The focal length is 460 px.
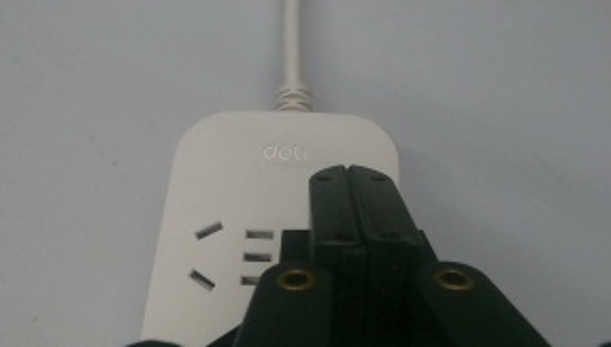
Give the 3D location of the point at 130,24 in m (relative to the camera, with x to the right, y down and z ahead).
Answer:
(-0.075, -0.064, 0.196)

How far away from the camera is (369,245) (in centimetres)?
7.6

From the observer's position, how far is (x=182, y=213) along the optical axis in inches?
5.09

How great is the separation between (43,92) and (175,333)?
0.402ft

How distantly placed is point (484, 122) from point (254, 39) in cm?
9.7

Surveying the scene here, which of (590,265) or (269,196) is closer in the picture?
(269,196)

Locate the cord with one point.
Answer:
(292, 5)

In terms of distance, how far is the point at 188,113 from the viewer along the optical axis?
178mm

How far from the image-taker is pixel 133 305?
150 mm

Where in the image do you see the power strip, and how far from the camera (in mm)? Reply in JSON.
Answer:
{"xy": [220, 196], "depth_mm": 131}

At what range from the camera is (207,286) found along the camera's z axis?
0.121 metres

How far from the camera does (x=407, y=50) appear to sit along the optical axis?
18.8cm

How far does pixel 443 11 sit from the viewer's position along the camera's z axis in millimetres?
196

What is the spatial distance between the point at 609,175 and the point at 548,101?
3.5cm

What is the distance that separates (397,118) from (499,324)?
0.122 metres

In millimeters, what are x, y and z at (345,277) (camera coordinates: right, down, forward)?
(7, 17, 77)

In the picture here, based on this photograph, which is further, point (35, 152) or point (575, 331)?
point (35, 152)

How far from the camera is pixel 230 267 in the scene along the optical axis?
0.123 metres

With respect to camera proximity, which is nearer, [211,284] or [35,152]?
[211,284]
